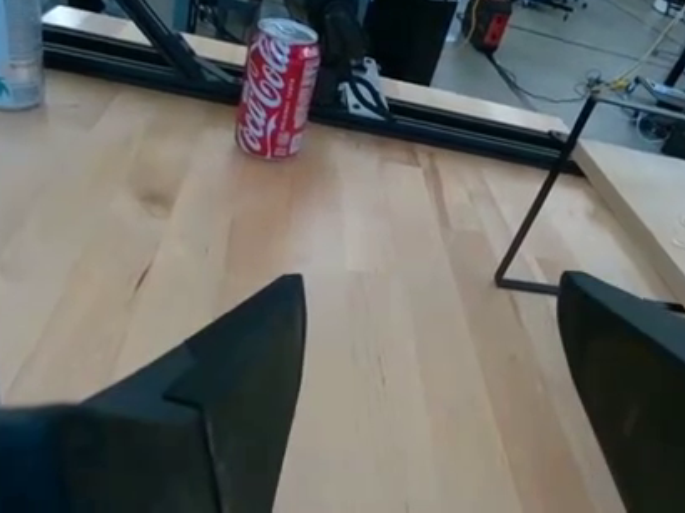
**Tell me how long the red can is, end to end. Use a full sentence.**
The length of the red can is about 133 millimetres.

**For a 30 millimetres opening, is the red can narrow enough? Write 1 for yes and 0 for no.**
0

